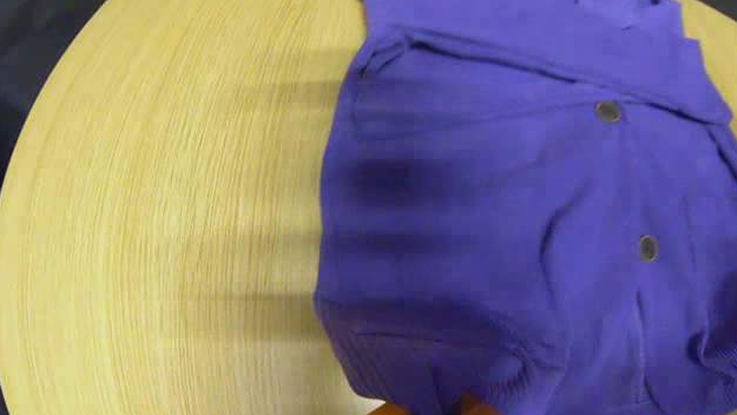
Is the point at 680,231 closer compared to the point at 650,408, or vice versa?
the point at 650,408

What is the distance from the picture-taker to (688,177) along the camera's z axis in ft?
0.817

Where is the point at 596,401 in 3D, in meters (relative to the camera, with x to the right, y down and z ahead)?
(0.152, 0.148, 0.190)

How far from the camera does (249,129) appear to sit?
0.271 m

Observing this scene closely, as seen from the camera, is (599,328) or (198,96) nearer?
(599,328)

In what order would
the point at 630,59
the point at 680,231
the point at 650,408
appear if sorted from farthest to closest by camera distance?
the point at 630,59 > the point at 680,231 > the point at 650,408

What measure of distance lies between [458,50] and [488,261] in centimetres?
19.8

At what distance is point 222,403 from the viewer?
0.674 feet

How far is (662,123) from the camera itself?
0.266 m

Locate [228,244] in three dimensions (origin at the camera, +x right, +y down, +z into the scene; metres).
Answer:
(-0.095, 0.026, 0.242)

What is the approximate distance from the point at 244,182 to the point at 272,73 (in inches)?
4.29

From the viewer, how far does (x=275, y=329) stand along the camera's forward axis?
8.75 inches

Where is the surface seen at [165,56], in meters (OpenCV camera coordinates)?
(-0.204, -0.173, 0.305)

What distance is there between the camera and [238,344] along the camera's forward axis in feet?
0.719

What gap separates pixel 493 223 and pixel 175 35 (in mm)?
366

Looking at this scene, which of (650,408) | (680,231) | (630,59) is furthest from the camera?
(630,59)

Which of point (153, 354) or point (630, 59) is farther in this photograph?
point (630, 59)

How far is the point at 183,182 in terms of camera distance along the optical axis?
25.9 cm

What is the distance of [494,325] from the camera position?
20.7 cm

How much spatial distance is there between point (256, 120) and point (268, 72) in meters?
0.054

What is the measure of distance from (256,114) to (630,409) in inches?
14.92

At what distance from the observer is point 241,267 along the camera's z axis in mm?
237

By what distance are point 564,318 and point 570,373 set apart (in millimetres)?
42
